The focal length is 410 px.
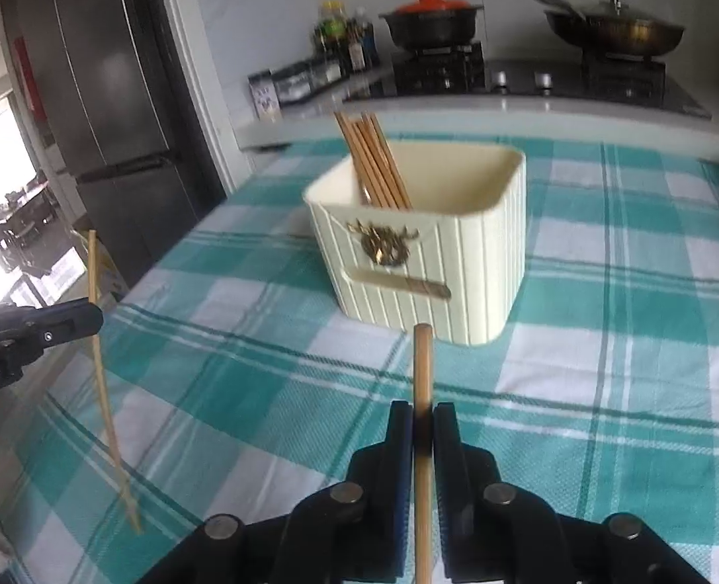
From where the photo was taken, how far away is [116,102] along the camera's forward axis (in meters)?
0.916

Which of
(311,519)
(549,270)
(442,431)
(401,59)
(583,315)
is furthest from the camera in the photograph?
(401,59)

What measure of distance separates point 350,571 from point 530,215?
45.7 cm

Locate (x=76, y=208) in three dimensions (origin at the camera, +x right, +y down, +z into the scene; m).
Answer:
(-1.571, -0.460, 1.798)

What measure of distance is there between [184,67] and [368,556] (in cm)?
94.5

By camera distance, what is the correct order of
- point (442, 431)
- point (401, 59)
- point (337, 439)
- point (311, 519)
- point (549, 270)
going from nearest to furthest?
1. point (311, 519)
2. point (442, 431)
3. point (337, 439)
4. point (549, 270)
5. point (401, 59)

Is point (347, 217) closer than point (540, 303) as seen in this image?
Yes

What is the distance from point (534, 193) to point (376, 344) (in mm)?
303

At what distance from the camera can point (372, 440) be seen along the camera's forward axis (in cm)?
28.5

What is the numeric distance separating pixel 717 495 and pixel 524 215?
0.275m

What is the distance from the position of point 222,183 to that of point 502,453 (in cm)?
88.0

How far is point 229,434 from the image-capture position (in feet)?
1.044

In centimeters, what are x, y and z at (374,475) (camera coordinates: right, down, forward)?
(0.2, 4.1, 8.5)

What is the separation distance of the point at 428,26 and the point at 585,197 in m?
0.581

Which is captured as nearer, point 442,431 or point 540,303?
point 442,431

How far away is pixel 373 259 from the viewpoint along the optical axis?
30.9 cm

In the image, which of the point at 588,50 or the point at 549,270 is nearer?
the point at 549,270

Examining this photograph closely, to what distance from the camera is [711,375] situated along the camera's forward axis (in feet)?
0.757

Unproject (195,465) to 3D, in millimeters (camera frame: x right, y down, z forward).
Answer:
(-142, 142, 300)

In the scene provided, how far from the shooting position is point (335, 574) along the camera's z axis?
59 millimetres

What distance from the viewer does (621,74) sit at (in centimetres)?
62.3

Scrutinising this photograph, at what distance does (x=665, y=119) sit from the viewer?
1.621 feet

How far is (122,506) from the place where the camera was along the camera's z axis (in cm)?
27.9
